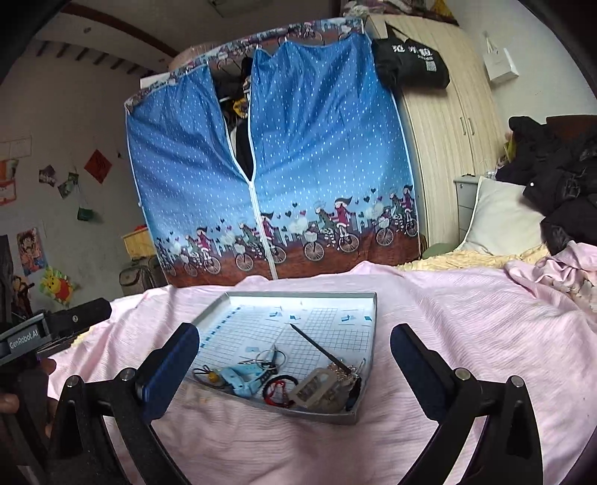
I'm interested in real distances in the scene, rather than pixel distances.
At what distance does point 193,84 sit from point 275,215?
35.33 inches

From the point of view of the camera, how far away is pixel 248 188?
103.4 cm

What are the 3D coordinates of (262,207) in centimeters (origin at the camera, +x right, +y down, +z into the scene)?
(-14.9, -24.6, 104.7)

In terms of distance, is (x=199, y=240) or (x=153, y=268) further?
(x=153, y=268)

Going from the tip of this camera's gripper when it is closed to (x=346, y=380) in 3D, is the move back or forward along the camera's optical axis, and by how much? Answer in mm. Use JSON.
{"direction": "forward", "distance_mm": 125}

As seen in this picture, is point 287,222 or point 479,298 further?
point 287,222

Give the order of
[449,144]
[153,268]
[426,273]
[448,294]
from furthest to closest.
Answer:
[153,268]
[449,144]
[426,273]
[448,294]

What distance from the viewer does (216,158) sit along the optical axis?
1.01 m

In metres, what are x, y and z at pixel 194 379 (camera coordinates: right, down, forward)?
(-0.154, 0.183, 0.292)

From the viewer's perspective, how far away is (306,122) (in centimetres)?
91.9

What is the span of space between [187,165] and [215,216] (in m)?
0.33

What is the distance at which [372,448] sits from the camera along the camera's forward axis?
163 millimetres

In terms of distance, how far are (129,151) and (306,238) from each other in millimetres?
1265

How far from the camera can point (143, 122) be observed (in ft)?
3.24

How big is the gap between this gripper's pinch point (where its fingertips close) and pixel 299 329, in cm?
27.8

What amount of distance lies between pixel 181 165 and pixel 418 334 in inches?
49.67

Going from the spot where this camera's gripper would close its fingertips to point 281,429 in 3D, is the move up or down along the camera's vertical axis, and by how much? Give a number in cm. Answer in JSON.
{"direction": "down", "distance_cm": 16.1}

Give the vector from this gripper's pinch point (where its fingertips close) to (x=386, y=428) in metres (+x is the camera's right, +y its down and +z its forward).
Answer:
(0.097, 0.145, 0.054)

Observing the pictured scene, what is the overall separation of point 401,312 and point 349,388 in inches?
6.67

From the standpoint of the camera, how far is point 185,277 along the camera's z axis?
49.55 inches

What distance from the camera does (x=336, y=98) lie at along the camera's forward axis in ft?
2.80

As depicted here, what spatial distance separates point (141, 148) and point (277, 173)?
89.9 cm

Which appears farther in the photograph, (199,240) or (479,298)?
(199,240)

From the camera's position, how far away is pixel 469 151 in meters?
0.85

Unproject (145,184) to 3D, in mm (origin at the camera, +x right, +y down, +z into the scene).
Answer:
(-895, -451, 1114)

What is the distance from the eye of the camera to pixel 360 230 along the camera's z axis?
1.03 m

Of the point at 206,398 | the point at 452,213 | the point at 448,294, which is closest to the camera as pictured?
the point at 206,398
